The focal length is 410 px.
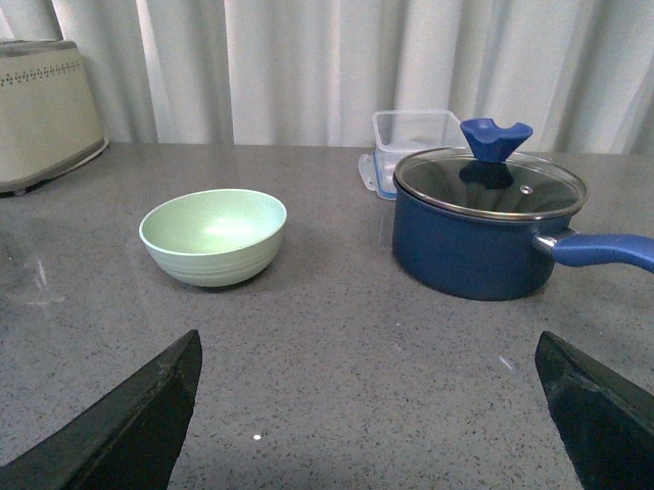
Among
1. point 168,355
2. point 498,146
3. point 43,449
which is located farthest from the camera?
point 498,146

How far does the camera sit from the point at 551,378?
0.308 feet

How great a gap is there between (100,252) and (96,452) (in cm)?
43.1

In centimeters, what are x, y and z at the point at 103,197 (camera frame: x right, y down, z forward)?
(-31.2, -7.3, 56.3)

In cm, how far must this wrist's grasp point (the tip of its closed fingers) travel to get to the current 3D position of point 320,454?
17.1

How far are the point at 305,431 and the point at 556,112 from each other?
0.733m

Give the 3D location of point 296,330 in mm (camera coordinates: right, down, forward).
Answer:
(-25, 66, 332)

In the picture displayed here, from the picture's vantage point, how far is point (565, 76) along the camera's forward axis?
2.276 ft

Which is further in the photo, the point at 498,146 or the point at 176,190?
the point at 176,190

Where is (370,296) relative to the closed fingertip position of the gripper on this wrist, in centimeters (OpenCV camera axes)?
(3.1, 2.0, 27.1)

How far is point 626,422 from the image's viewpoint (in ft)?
0.240

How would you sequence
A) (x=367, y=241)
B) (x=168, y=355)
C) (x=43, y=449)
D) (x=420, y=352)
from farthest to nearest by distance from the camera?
(x=367, y=241) → (x=420, y=352) → (x=168, y=355) → (x=43, y=449)

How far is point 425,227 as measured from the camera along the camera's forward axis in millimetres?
354

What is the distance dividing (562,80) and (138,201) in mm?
718

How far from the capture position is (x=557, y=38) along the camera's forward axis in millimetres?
646

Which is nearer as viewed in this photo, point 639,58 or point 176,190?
point 176,190

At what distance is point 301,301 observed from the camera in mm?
365

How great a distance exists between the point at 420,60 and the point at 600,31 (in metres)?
0.311

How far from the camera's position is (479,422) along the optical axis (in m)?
0.258

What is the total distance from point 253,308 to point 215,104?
54.6 centimetres

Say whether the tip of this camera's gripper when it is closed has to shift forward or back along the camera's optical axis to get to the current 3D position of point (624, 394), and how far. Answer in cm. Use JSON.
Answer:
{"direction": "back", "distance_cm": 2.5}

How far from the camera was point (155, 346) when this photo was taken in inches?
12.45

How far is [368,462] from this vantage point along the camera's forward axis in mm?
235

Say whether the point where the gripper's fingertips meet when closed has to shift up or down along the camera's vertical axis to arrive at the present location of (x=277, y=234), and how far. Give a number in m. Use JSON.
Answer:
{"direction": "up", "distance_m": 0.036}

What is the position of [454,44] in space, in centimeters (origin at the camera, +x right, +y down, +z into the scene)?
(20.8, -33.7, 66.1)

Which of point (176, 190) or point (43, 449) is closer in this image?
point (43, 449)

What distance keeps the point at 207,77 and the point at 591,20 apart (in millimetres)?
658
